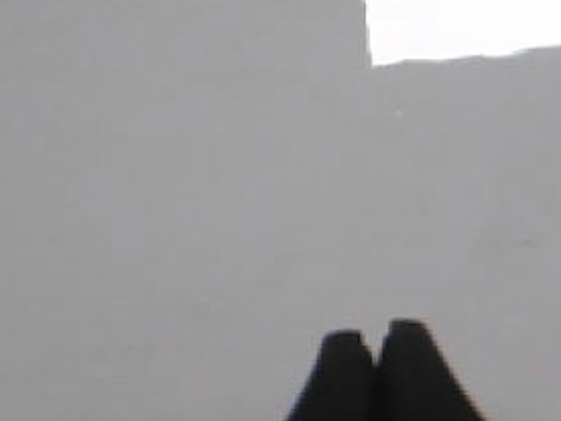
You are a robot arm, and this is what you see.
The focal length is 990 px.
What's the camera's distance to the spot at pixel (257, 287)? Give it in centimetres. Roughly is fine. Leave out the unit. 31
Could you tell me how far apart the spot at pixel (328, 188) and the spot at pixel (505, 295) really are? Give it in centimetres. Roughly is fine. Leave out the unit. 6
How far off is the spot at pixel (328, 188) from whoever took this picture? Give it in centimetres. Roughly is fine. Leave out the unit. 31
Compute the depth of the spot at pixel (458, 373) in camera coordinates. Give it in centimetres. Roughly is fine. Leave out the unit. 28
